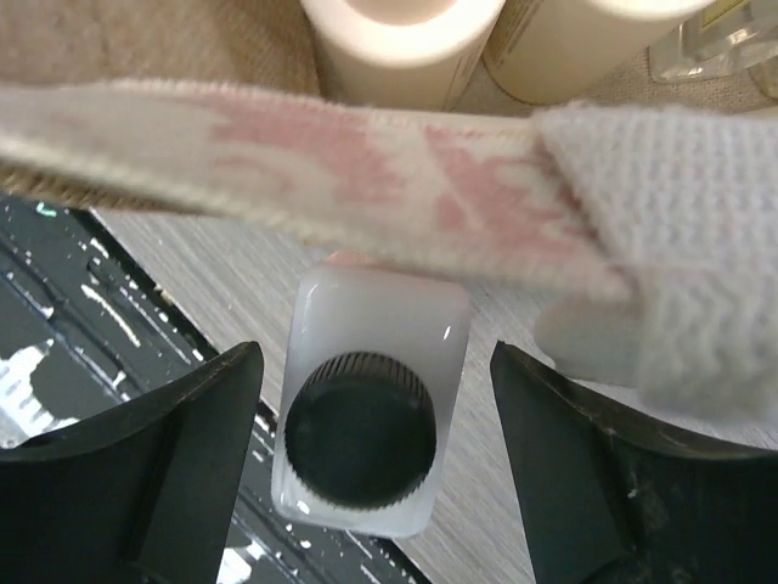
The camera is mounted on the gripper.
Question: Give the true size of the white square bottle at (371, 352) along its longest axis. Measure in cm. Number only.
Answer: 7.0

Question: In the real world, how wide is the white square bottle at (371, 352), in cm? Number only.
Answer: 4.3

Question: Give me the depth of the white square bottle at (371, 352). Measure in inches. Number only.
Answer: 4.5

